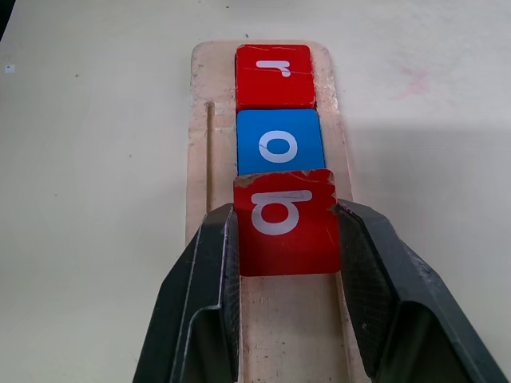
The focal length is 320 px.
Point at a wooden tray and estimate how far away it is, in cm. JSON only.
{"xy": [297, 334], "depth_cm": 9.6}
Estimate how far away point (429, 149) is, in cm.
12.6
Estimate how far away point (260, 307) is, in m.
0.098
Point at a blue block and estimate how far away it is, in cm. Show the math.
Location: (277, 140)
Edge pixels: (237, 143), (321, 140)
Size in pixels = √((321 − 237)² + (143 − 140)²) = 84 px
True size ≈ 3.0 cm
Depth = focal length × true size ÷ size in pixels = 320 × 3.0 ÷ 84 = 11.4 cm
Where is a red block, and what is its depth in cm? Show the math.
Location: (288, 230)
Edge pixels: (282, 172), (290, 274)
Size in pixels = √((290 − 282)² + (274 − 172)²) = 102 px
True size ≈ 3.1 cm
Depth = focal length × true size ÷ size in pixels = 320 × 3.1 ÷ 102 = 9.7 cm
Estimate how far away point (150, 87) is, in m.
0.127
